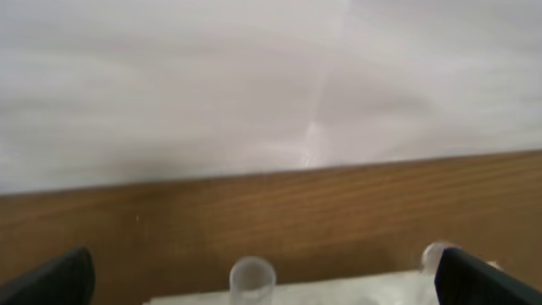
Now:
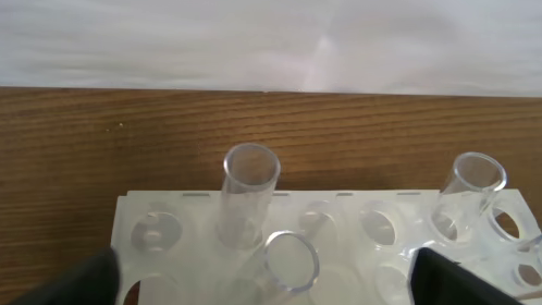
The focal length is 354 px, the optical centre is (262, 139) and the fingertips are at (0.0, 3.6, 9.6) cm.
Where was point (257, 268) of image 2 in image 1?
out of view
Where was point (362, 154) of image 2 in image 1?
[360, 225]
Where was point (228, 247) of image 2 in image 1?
out of view
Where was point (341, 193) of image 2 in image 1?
[333, 283]
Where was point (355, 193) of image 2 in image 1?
[345, 282]
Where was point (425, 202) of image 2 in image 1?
[408, 283]
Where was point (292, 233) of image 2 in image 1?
out of view
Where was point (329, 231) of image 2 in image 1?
out of view
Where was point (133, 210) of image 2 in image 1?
out of view
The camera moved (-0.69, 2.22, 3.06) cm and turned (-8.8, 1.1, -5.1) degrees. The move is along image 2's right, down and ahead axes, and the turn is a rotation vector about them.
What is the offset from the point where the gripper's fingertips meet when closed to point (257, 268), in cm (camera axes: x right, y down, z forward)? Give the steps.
Match in image 1: out of view, so can't triangulate
Depth by eye ≈ 12.9 cm
Right of the camera = (x - centre x) × depth / focal length = (257 - 262) × 12.9 / 354 = -0.2 cm
Down from the camera = (y - centre y) × depth / focal length = (268 - 139) × 12.9 / 354 = 4.7 cm
From the fingertips = (right, down, depth) - fingertips = (-0.2, 4.7, 12.9) - (0.0, 3.6, 9.6) = (-0.2, 1.1, 3.3) cm
If I closed now, would that point be between the fingertips? no
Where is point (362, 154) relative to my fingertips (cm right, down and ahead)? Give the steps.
Match in image 1: (360, 225)
Lens distortion: small
With the camera's turn undone = (360, 225) rotated by (8.8, -1.1, 5.1) degrees = (345, 177)
Disparity in y = 177 - 154 = 23 px
Pixels from centre = 177 - 139 = 38 px
Depth = (focal length × move down - pixels from centre × move ahead) / disparity = (354 × 2.22 - 38 × 3.06) / 23 = (785.88 - 116.28) / 23 = 669.6 / 23 = 29.1 cm
Right of the camera = (x - centre x) × depth / focal length = (362 - 262) × 29.1 / 354 = 8.2 cm
Down from the camera = (y - centre y) × depth / focal length = (154 - 139) × 29.1 / 354 = 1.2 cm
From the fingertips = (right, down, depth) - fingertips = (8.2, 1.2, 29.1) - (0.0, 3.6, 9.6) = (8.2, -2.4, 19.5) cm
If I closed now, would that point be between the fingertips? no
